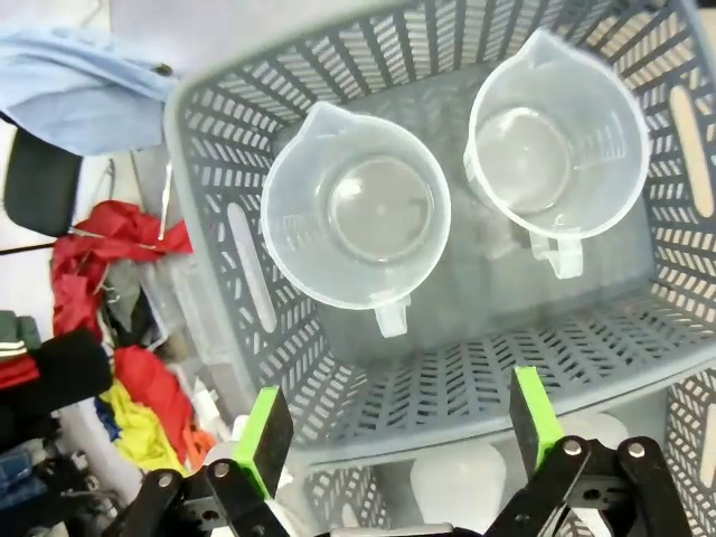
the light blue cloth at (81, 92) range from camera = 0.81 m
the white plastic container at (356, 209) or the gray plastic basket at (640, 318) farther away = the white plastic container
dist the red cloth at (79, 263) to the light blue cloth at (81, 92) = 0.60 m
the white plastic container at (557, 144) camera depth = 0.27 m
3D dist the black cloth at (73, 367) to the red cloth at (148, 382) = 0.29 m
